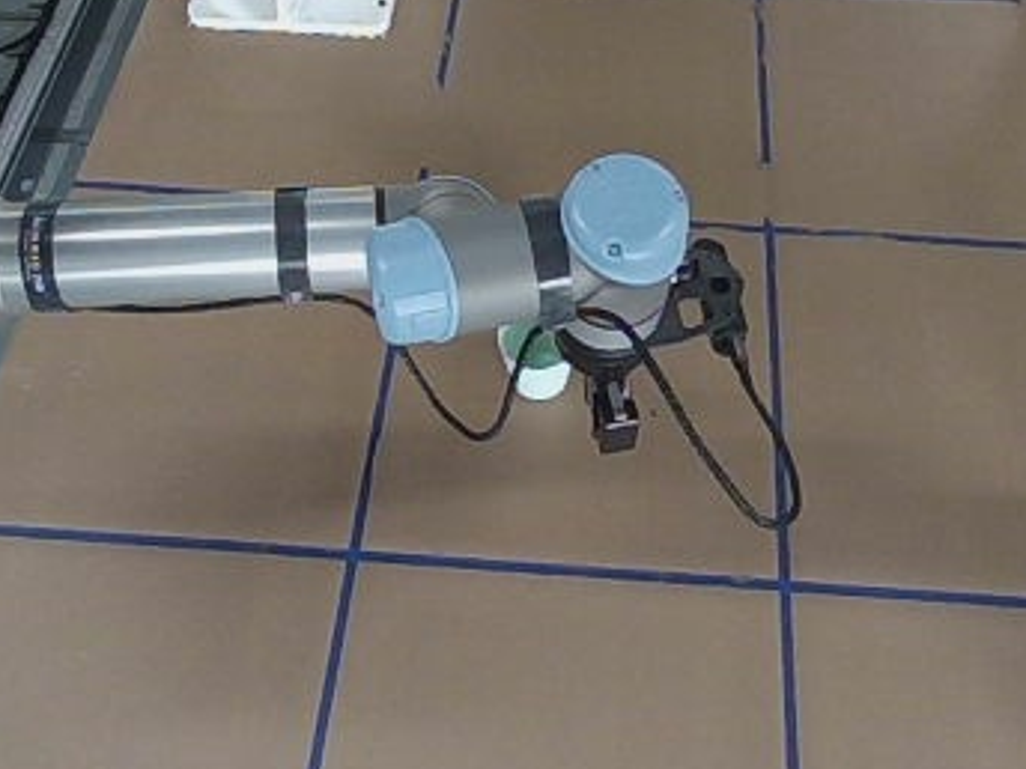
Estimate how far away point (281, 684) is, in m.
0.96
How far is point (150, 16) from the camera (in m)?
1.43
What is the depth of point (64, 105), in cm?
243.9
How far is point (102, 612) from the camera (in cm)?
99.3
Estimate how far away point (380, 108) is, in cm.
134.4
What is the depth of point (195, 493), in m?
1.06
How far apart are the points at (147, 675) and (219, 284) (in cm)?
42.5
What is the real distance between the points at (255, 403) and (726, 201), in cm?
56.1
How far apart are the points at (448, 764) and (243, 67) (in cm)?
86.0
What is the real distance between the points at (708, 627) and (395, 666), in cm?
27.9
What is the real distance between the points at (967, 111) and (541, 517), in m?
0.73
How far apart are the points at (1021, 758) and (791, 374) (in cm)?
39.5
